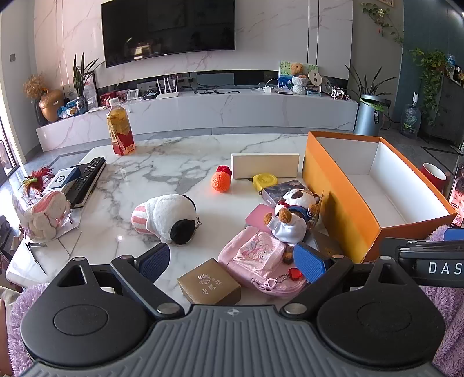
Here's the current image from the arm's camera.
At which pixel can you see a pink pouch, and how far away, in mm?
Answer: (258, 258), 281 mm
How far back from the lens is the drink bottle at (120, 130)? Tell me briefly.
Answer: Maybe 558 mm.
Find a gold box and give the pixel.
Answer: (208, 286)
